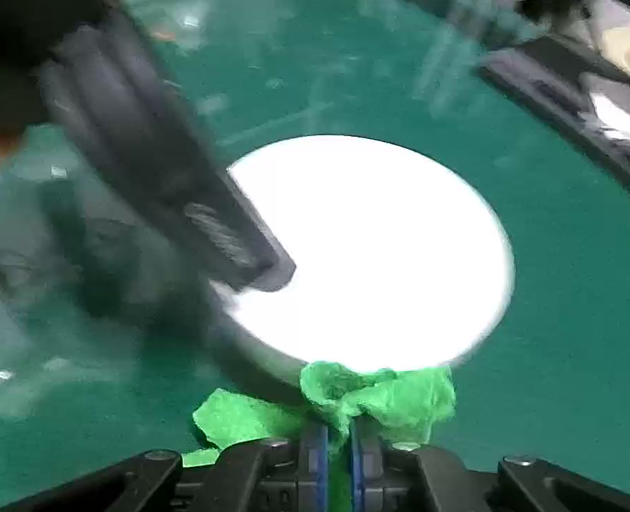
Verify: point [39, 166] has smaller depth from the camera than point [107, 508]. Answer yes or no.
no
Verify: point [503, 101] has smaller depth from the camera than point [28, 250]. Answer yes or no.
no
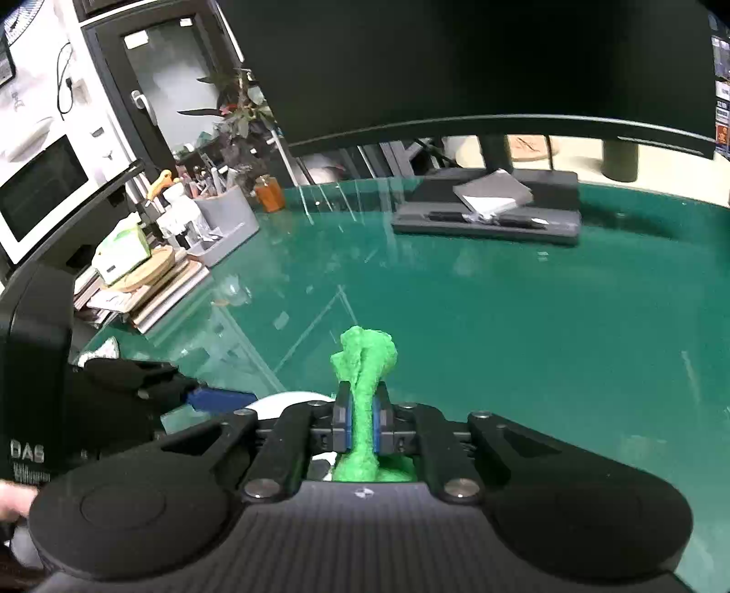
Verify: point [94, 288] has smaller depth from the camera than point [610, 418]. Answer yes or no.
no
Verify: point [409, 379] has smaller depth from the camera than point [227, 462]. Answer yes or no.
no
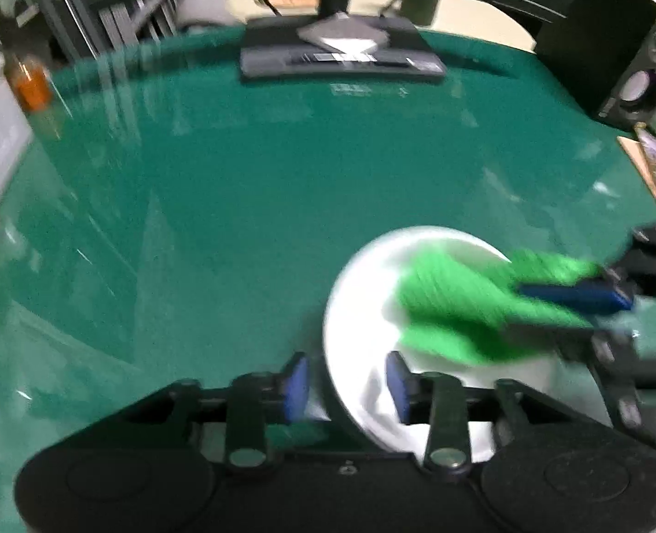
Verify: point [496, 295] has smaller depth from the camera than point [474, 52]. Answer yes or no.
yes
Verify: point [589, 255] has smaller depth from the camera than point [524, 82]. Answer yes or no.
yes
